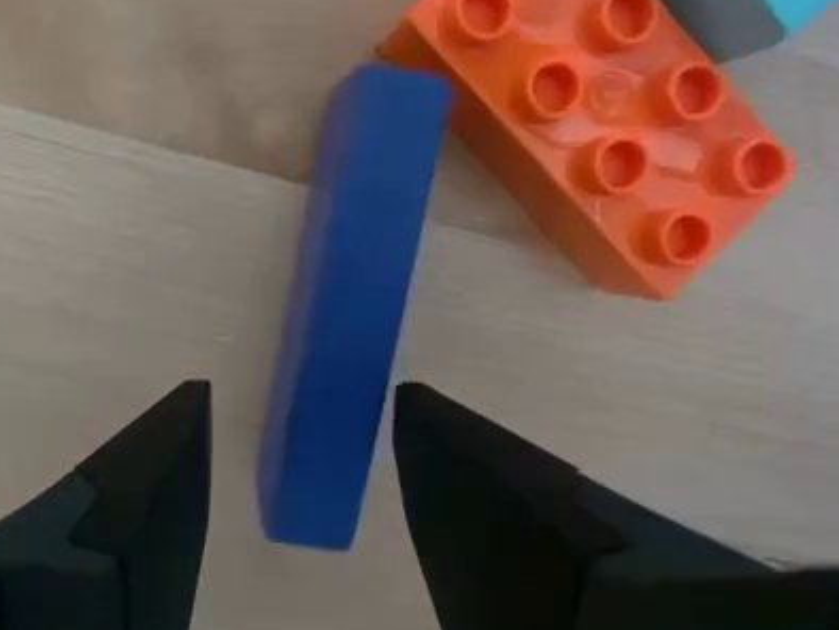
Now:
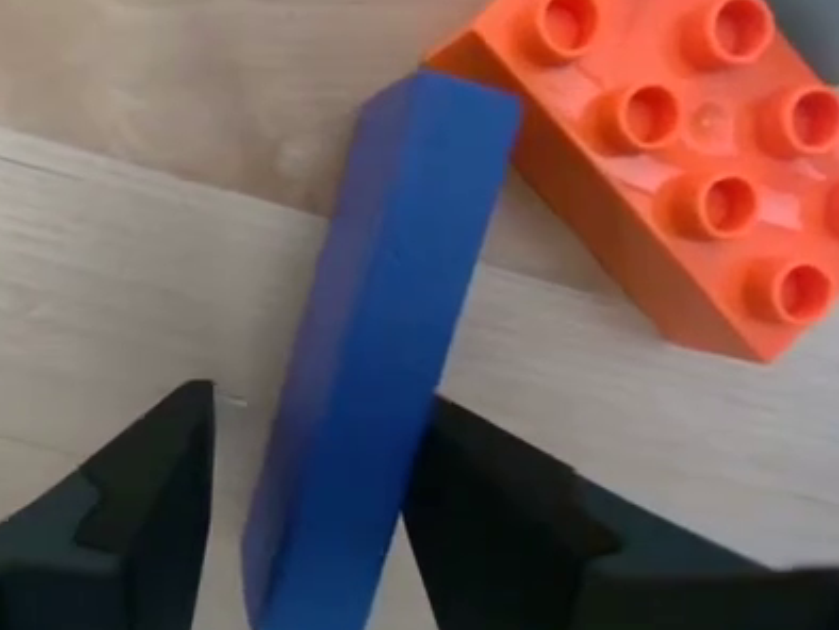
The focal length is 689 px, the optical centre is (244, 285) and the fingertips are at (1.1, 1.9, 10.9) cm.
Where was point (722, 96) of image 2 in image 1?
[617, 72]
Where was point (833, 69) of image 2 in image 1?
[716, 45]
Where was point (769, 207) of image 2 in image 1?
[659, 166]
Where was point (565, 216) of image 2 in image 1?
[496, 173]
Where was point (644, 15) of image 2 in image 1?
[548, 4]
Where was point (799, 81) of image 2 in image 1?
[682, 58]
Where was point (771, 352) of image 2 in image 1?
[667, 290]
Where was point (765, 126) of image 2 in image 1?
[654, 97]
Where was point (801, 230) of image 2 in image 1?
[686, 186]
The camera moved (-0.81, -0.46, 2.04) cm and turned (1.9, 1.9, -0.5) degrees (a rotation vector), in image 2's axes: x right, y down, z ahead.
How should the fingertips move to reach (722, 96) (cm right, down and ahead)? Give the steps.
Same point in image 1: (617, 72)
Lens distortion: small
Without the rotation = (617, 72) rotated by (-1.9, -1.9, 0.5) degrees = (586, 103)
Disparity in x = 586 - 722 = -136 px
Pixels from centre = 586 - 244 = 342 px
Depth = (focal length · move right - pixels from centre · move ahead) / disparity = (689 · (-0.81) - 342 · 2.04) / (-136) = (-558.09 - 697.68) / (-136) = -1255.77 / (-136) = 9.2 cm
Right of the camera = (x - centre x) · depth / focal length = (722 - 244) · 9.2 / 689 = 6.4 cm
Down from the camera = (y - centre y) · depth / focal length = (96 - 285) · 9.2 / 689 = -2.5 cm
From the fingertips = (right, down, depth) - fingertips = (6.4, -2.5, 9.2) - (1.1, 1.9, 10.9) = (5.3, -4.4, -1.7) cm
Between the fingers? no
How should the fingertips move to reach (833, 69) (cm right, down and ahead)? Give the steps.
Same point in image 1: (716, 45)
Lens distortion: small
Without the rotation = (716, 45) rotated by (-1.9, -1.9, 0.5) degrees = (680, 79)
Disparity in x = 680 - 833 = -153 px
Pixels from centre = 680 - 244 = 436 px
Depth = (focal length · move right - pixels from centre · move ahead) / disparity = (689 · (-0.81) - 436 · 2.04) / (-153) = (-558.09 - 889.44) / (-153) = -1447.53 / (-153) = 9.5 cm
Right of the camera = (x - centre x) · depth / focal length = (833 - 244) · 9.5 / 689 = 8.1 cm
Down from the camera = (y - centre y) · depth / focal length = (69 - 285) · 9.5 / 689 = -3.0 cm
From the fingertips = (right, down, depth) - fingertips = (8.1, -3.0, 9.5) - (1.1, 1.9, 10.9) = (7.0, -4.9, -1.4) cm
Between the fingers? no
